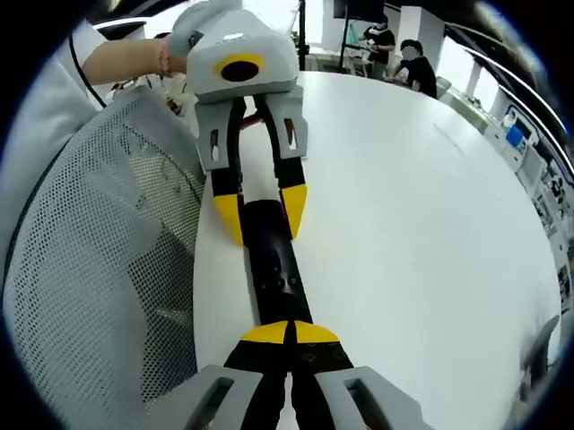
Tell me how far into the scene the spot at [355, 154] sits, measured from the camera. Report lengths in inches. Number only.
9.9
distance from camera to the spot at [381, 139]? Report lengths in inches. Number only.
11.1
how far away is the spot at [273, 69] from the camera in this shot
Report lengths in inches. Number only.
3.3
